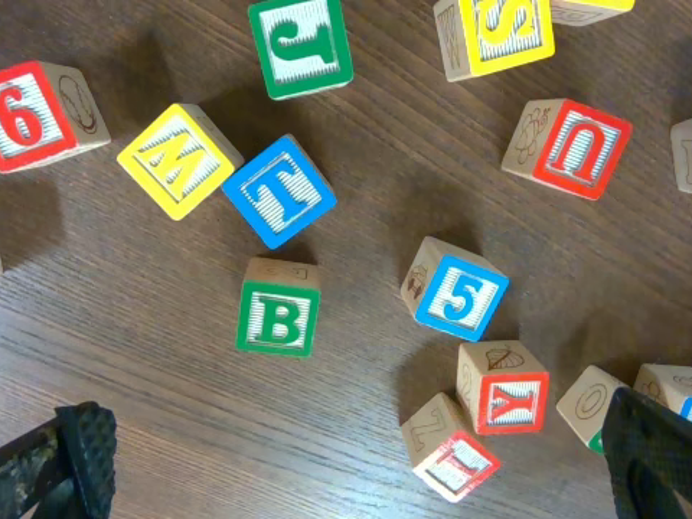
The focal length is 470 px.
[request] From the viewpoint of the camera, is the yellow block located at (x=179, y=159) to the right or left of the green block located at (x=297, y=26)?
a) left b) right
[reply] a
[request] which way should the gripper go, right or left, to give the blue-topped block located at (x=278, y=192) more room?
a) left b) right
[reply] b
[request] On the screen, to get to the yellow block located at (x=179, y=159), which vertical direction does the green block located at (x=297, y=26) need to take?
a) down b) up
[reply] a
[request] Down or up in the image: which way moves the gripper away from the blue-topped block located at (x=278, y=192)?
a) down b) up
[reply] a
